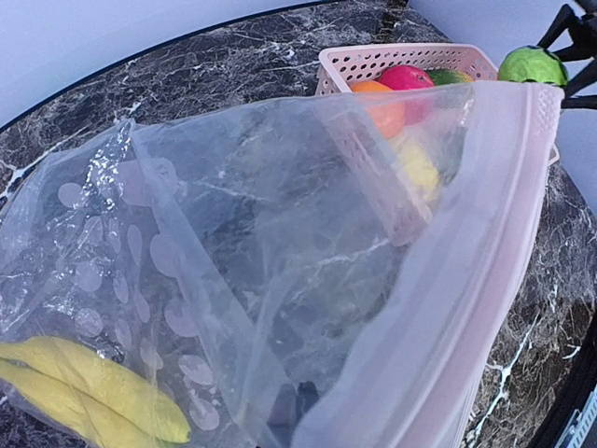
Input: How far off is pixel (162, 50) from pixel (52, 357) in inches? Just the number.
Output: 15.1
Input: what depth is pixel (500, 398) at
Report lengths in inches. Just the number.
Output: 10.7
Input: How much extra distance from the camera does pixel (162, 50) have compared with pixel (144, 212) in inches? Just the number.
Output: 3.5
